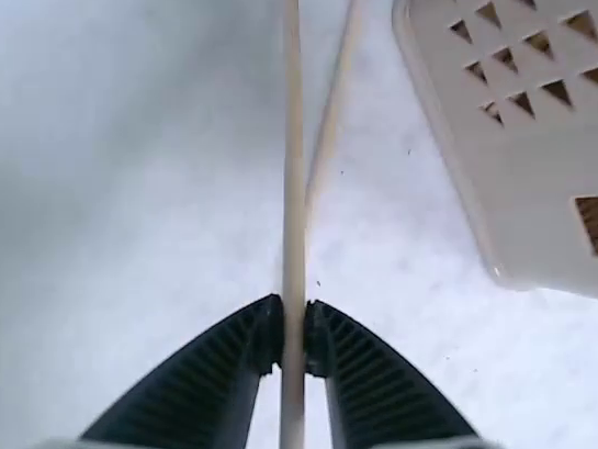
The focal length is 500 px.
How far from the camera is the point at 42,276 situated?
0.619 ft

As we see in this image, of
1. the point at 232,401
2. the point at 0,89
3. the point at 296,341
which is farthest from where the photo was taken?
the point at 0,89

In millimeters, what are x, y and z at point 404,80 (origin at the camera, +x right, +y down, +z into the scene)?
(50, -68, 237)

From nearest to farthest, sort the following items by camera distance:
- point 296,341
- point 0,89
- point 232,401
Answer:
1. point 232,401
2. point 296,341
3. point 0,89

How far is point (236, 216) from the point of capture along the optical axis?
212mm

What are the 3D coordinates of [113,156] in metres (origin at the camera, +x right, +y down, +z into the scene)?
(-0.073, -0.027, 0.196)

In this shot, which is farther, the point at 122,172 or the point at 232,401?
the point at 122,172

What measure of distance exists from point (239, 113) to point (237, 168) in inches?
0.92

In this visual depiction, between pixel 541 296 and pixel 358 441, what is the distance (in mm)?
218

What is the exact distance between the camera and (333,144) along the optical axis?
0.226 metres

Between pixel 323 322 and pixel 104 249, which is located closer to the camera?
pixel 323 322

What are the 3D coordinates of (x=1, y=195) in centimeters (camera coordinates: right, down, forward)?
(-10.9, -1.1, 18.4)

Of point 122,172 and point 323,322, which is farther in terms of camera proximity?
point 122,172

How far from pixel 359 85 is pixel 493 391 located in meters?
0.169

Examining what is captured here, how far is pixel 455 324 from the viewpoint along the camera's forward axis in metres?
0.250

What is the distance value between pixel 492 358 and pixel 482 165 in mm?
103

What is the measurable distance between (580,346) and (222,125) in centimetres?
22.7

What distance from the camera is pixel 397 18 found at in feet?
0.758

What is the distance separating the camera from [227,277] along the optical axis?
212mm

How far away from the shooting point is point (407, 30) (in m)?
0.228

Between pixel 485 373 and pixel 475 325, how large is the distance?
0.026 metres

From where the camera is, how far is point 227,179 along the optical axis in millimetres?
211

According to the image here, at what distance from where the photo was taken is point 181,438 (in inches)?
3.29
